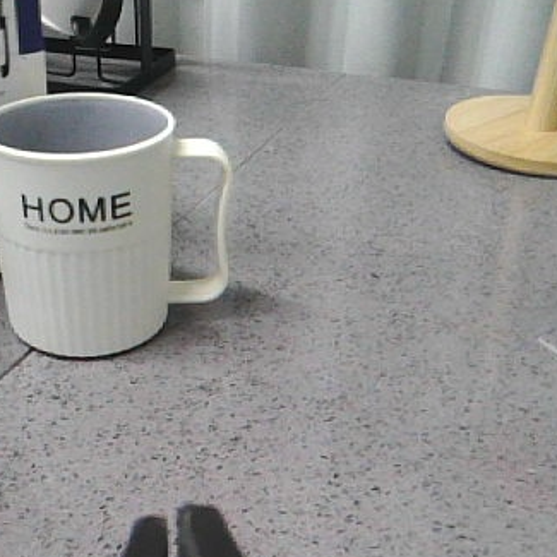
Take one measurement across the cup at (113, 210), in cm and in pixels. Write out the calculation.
Physical size ≈ 11.5 cm
Opposite edges: (93, 92), (137, 344)
Size in pixels = √((137 − 93)² + (344 − 92)²) = 256 px
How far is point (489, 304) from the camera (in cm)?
41.8
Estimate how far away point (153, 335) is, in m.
0.393
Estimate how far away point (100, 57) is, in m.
0.768
